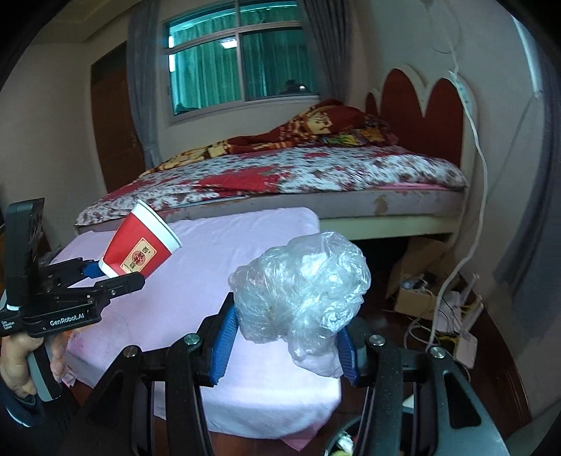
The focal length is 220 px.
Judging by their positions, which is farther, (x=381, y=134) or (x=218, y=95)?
(x=218, y=95)

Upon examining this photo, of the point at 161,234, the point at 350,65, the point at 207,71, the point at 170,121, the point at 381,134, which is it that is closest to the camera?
the point at 161,234

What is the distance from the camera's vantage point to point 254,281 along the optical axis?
10.1 centimetres

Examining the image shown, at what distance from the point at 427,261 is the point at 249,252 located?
33.37 inches

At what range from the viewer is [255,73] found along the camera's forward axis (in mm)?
1673

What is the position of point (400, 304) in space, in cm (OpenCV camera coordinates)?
(46.9, 24.9, 74.2)

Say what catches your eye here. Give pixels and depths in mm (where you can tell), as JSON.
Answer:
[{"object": "crumpled clear plastic bag", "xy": [301, 284]}, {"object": "dark wooden floor", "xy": [491, 368]}, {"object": "bed", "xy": [315, 175], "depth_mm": 700}, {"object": "bin", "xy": [345, 440]}]

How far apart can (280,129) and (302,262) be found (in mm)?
1746

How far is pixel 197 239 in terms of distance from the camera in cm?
55.9

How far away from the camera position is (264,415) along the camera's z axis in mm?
216

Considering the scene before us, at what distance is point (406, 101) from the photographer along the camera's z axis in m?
0.95

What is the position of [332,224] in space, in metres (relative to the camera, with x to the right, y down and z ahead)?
(0.178, -0.062, 0.757)

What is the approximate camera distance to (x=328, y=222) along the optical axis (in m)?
0.75

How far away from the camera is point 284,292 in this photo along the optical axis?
9.3 centimetres

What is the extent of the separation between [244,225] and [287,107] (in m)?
1.70

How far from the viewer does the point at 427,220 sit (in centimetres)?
74.2

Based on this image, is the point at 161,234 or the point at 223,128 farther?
the point at 223,128

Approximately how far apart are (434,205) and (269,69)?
199.9 cm
